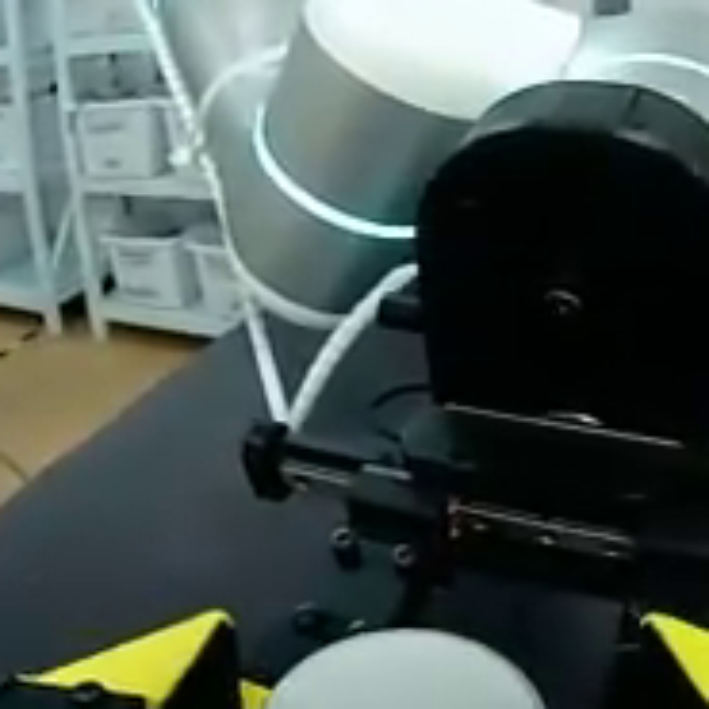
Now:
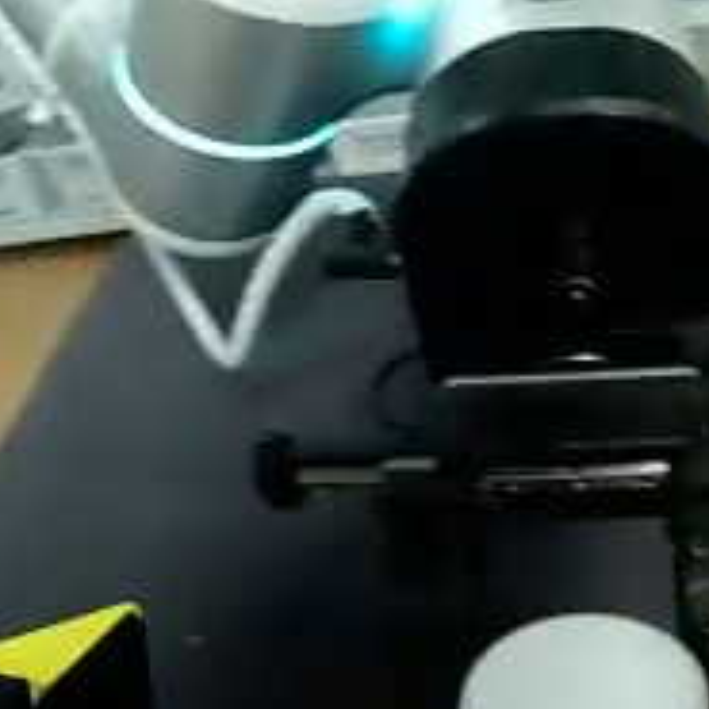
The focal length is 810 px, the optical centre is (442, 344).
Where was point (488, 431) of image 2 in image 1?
[466, 457]
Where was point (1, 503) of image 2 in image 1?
[41, 505]
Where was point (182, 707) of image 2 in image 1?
out of view
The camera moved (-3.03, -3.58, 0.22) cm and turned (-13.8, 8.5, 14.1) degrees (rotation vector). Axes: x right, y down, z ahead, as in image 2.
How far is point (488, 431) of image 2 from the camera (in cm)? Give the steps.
In image 1: (466, 457)
Lens distortion: small
Without the rotation = (466, 457) rotated by (13.8, -8.5, -14.1) degrees = (349, 268)
Parallax in y = 268 - 431 = -163 px
Pixels from centre = 268 - 344 = -76 px
Depth = (focal length · move down - pixels from centre · move ahead) / parallax = (810 · (-3.58) - (-76) · 0.22) / (-163) = (-2899.8 - (-16.72)) / (-163) = -2883.08 / (-163) = 17.7 cm
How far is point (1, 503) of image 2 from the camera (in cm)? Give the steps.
In image 1: (41, 505)
Lens distortion: too large to triangulate
Depth by eye ≈ 42.9 cm
